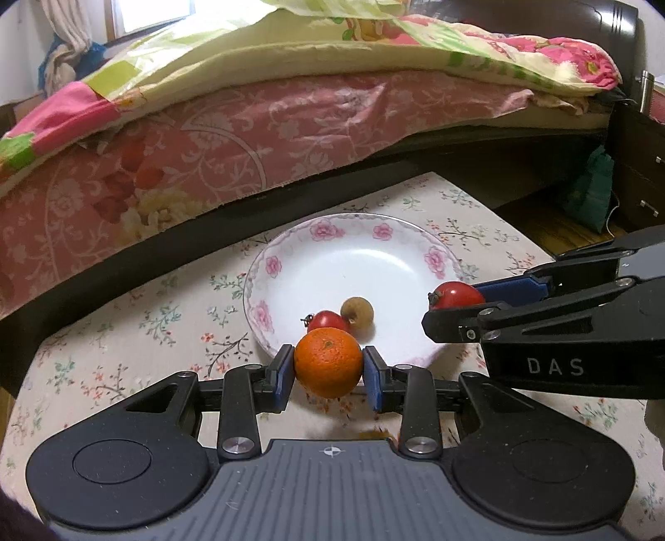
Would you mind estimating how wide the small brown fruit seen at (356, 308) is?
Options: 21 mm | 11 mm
21 mm
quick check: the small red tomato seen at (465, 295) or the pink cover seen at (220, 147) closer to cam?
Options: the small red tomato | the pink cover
the small red tomato
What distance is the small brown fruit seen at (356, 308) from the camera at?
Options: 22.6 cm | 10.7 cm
22.6 cm
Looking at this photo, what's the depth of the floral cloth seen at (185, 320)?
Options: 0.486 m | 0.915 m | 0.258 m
0.258 m
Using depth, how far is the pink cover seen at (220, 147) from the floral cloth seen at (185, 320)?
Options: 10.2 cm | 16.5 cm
16.5 cm
